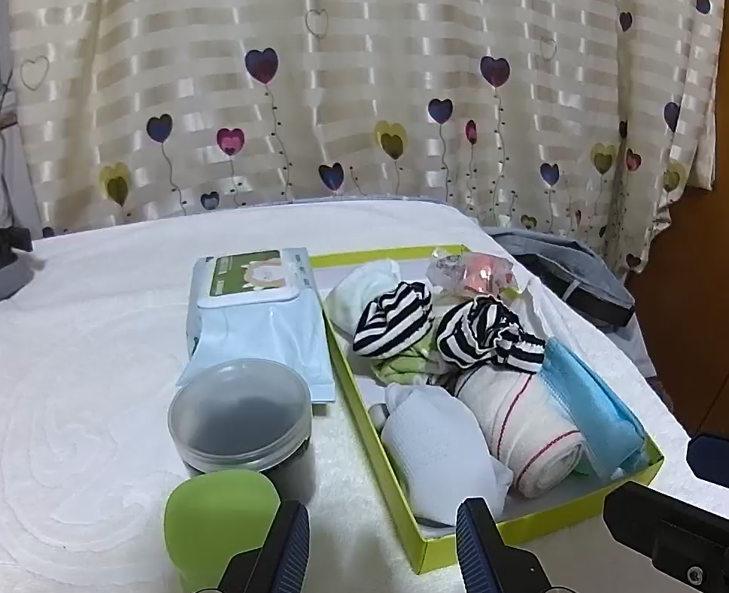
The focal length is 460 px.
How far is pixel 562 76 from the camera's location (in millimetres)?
790

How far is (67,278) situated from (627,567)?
0.57m

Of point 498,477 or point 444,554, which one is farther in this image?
point 498,477

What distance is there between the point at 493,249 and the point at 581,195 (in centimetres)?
54.7

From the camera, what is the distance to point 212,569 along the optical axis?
133 millimetres

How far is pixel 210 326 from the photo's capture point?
254 millimetres

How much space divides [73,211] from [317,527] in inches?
25.97

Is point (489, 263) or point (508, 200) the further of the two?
point (508, 200)

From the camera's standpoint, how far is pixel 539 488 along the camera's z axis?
0.21 m

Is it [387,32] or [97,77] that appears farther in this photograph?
[387,32]

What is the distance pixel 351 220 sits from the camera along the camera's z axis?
0.57 meters

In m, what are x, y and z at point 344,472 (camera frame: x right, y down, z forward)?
(-0.011, 0.096, 0.242)

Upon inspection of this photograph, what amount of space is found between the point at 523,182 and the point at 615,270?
1.070 ft

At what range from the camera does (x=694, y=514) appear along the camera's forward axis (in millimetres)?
84

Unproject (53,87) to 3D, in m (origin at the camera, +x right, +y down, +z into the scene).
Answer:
(-0.451, -0.337, 0.524)

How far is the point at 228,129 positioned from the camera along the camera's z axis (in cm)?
72.2

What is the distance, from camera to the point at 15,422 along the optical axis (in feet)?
0.86

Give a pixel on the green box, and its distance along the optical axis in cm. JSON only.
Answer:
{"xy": [538, 533], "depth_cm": 19.7}
